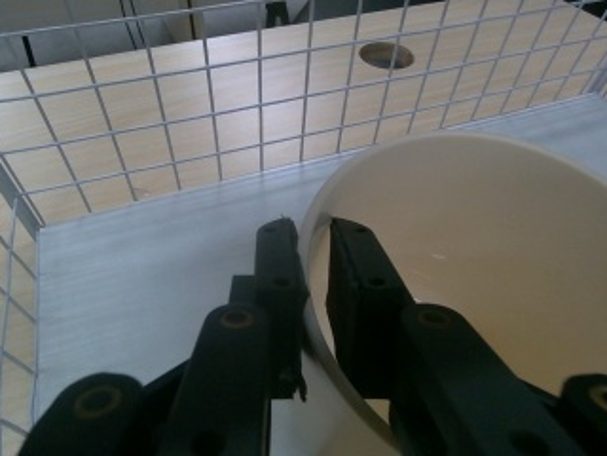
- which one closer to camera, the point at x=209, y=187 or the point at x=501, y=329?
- The point at x=501, y=329 is the nearer one.
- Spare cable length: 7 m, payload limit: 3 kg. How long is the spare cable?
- The spare cable is 7 m long.
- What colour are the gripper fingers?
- The gripper fingers are black.
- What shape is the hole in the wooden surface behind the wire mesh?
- Round
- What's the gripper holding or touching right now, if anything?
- The rim of a cream bowl-like container
